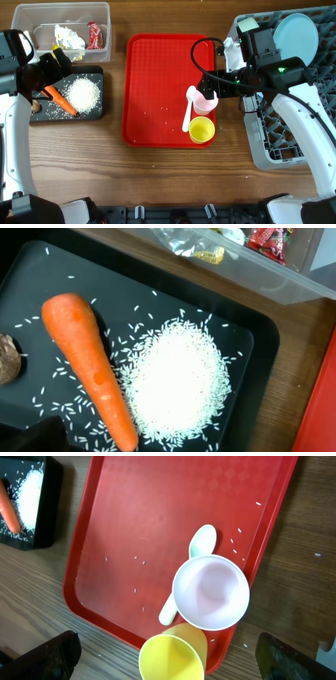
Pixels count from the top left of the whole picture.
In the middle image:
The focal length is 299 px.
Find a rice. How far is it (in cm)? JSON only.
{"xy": [176, 380], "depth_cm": 29.7}
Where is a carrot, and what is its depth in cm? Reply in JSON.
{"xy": [89, 367], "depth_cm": 25.2}
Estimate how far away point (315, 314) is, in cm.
35.1
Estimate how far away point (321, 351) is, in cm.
34.8
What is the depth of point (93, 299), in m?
0.286
